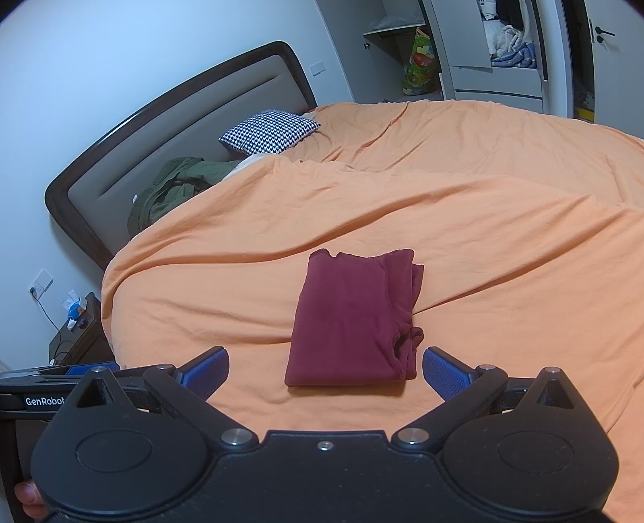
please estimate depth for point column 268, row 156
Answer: 35.6 in
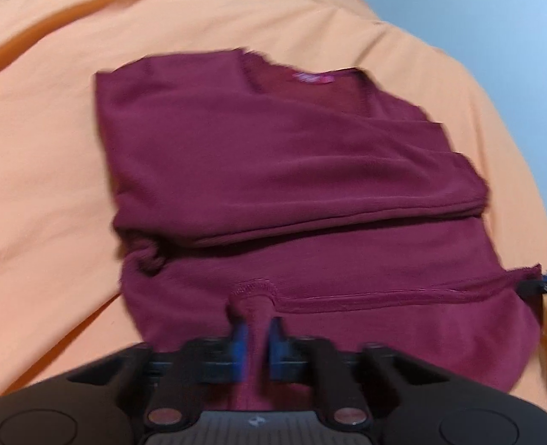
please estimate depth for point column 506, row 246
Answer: 15.8 in
